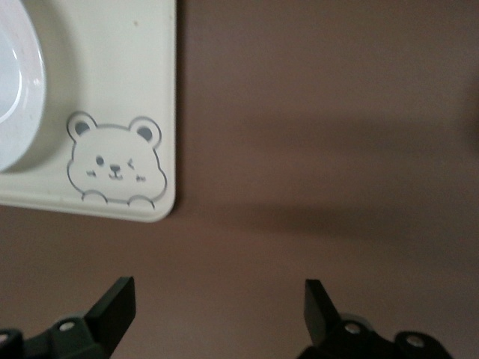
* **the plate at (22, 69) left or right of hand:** left
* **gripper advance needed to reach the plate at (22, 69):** 0.146 metres
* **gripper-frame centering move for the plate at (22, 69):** 0.208 metres to the left, then 0.156 metres up
